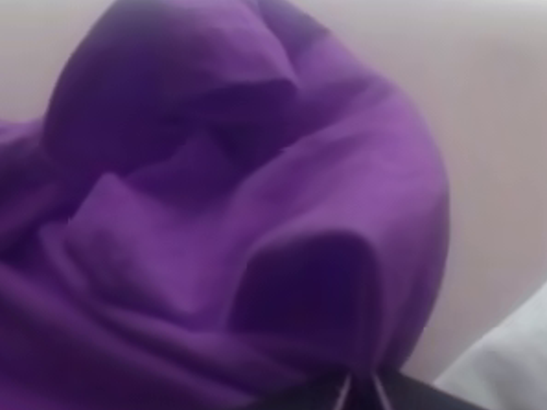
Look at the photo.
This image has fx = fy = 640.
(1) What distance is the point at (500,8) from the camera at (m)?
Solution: 0.297
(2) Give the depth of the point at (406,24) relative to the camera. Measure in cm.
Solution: 30.4
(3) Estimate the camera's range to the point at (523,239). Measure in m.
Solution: 0.248
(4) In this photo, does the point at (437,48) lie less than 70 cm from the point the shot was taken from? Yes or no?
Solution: yes
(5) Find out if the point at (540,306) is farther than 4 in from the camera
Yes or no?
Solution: yes
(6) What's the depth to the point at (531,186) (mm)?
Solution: 257
